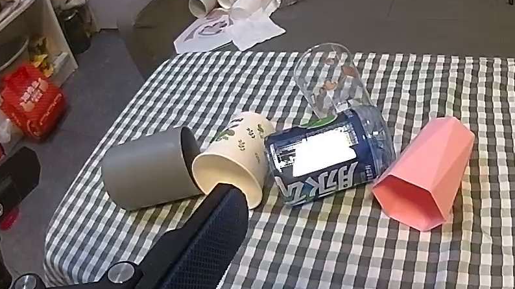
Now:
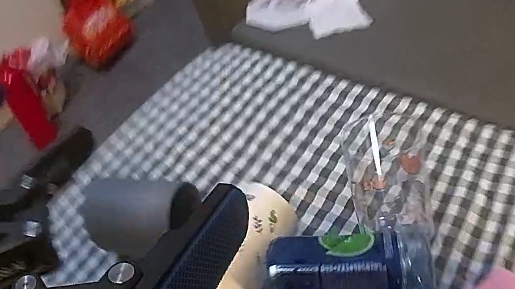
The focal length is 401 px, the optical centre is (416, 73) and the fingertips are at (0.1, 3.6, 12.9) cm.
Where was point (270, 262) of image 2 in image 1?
[268, 145]
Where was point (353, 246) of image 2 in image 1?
[325, 120]
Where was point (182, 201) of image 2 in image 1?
[187, 140]
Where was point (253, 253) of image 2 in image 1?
[252, 151]
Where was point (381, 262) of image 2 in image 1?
[348, 124]
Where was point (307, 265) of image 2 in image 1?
[296, 139]
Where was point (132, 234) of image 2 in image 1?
[151, 175]
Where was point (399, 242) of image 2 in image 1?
[357, 112]
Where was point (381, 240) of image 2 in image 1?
[344, 114]
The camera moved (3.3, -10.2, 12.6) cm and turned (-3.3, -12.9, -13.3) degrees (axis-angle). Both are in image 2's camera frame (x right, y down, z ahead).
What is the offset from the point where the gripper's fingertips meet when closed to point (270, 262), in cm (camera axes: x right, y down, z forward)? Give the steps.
Match in image 1: (268, 145)
Lens distortion: too large to triangulate
Estimated depth ≈ 22.6 cm
Right of the camera ≈ -9.4 cm
Down from the camera ≈ 12.2 cm
From the fingertips = (right, down, depth) − fingertips = (-9.4, 12.2, 22.6) − (0.1, 3.6, 12.9) = (-9.5, 8.6, 9.7) cm
Would the fingertips close on that exact spot? no
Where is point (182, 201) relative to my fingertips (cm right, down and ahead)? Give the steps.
Match in image 1: (187, 140)
Lens distortion: too large to triangulate
Estimated depth ≈ 26.7 cm
Right of the camera ≈ -18.5 cm
Down from the camera ≈ 10.2 cm
From the fingertips = (right, down, depth) − fingertips = (-18.5, 10.2, 26.7) − (0.1, 3.6, 12.9) = (-18.6, 6.6, 13.8) cm
Would the fingertips close on that exact spot? no
